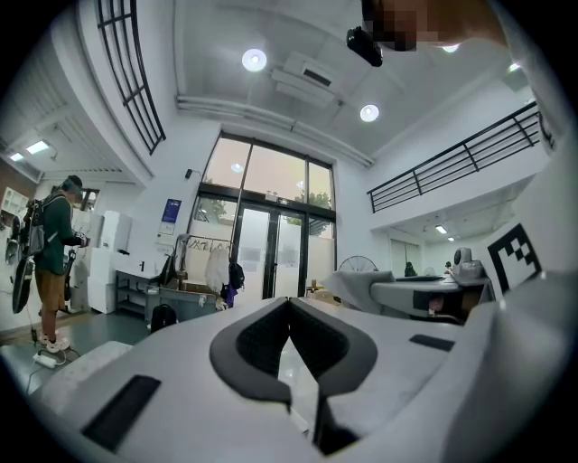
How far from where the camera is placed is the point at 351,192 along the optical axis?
3.77 metres

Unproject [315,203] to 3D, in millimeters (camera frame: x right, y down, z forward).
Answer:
(754, -763, 3590)

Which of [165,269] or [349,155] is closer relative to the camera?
[165,269]

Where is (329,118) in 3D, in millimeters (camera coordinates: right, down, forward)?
(1206, -3288, 3211)

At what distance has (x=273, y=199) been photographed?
10.111 feet

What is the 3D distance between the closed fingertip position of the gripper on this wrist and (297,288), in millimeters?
3053

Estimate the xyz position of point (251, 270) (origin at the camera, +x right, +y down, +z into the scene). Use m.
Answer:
(-0.725, 0.795, 2.651)

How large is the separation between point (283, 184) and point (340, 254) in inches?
89.29

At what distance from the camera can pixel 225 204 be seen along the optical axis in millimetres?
2734

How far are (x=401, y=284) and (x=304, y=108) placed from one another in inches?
176.30

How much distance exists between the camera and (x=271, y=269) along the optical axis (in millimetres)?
2794

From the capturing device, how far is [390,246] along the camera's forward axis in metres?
3.95

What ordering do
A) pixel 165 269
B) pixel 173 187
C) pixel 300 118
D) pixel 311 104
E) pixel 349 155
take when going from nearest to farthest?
1. pixel 165 269
2. pixel 173 187
3. pixel 311 104
4. pixel 300 118
5. pixel 349 155

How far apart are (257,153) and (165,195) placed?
2414 millimetres

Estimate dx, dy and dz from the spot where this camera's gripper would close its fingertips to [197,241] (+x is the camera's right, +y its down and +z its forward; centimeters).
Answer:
(-158.6, 13.1, 203.5)

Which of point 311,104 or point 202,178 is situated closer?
point 202,178

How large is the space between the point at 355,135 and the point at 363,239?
3.31 meters

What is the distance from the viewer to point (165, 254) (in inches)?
73.01

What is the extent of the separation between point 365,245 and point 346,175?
2.17m

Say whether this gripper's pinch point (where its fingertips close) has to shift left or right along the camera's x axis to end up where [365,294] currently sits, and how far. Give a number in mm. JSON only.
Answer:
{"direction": "right", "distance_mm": 92}

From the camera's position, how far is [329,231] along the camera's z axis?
3.52 meters

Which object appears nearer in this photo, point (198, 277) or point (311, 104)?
point (198, 277)

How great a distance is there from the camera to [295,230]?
3.19m

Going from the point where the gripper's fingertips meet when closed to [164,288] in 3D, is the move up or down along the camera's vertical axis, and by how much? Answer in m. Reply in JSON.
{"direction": "down", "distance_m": 0.769}

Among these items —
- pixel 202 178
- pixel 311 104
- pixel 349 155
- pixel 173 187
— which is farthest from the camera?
pixel 349 155

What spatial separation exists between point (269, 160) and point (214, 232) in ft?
7.55

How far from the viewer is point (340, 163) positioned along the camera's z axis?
394.3 centimetres
